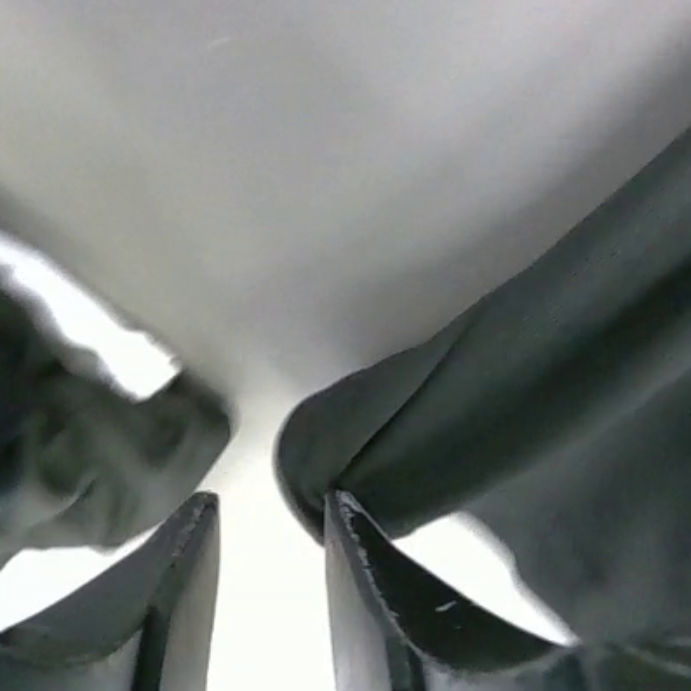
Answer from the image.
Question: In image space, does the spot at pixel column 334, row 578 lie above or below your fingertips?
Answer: Below.

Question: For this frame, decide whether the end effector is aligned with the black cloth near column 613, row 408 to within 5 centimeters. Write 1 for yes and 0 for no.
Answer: 0

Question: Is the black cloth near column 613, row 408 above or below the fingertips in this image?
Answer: Above.

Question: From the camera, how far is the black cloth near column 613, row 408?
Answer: Approx. 12.3 centimeters.

